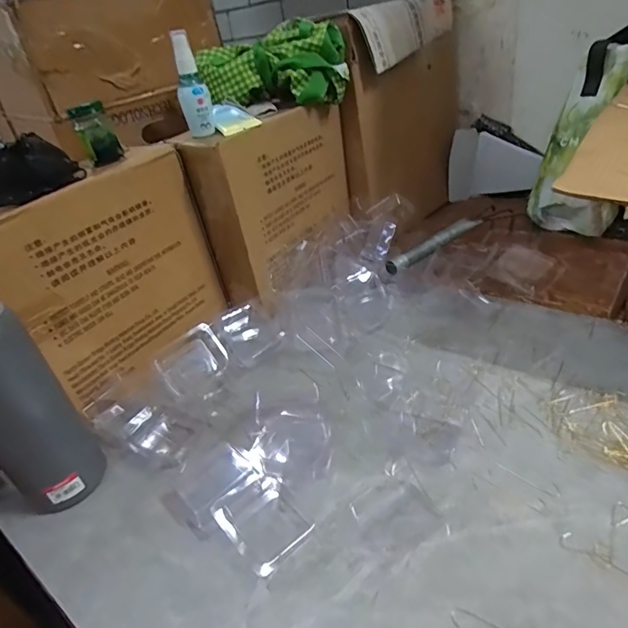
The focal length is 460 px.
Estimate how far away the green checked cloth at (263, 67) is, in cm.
68.1
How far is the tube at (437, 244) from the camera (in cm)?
71.0
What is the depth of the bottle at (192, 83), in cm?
58.3
